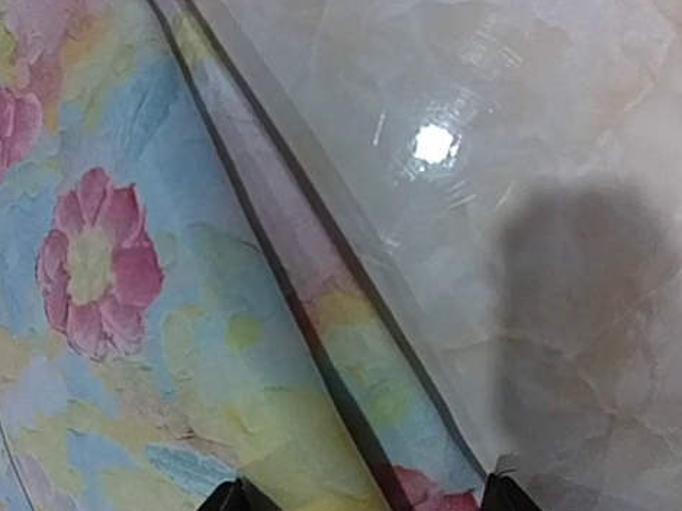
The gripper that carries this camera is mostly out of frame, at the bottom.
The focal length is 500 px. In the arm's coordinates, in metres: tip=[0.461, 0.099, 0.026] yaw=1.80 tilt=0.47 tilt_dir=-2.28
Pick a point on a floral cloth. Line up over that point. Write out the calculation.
Floral cloth: at (106, 362)
Spot straight below the gripper: (365, 506)
Gap right in the image ≈ -0.062 m
Gap up in the image ≈ 0.027 m
Image right, in the arm's axes = (cos(yaw), sin(yaw)) = (cos(1.80), sin(1.80)) = (-0.227, 0.974)
Image up, in the arm's axes = (-sin(yaw), cos(yaw)) = (-0.974, -0.227)
Move = gap right × image right + gap up × image up = -0.062 × (-0.227, 0.974) + 0.027 × (-0.974, -0.227) = (-0.012, -0.067) m
Target = tip + move = (0.461, 0.099) + (-0.012, -0.067) = (0.449, 0.032) m
Distance to move = √((-0.012)² + (-0.067)²) = 0.068 m
Lined up before moving (within 0.02 m)? 0.068 ≥ 0.02, so no
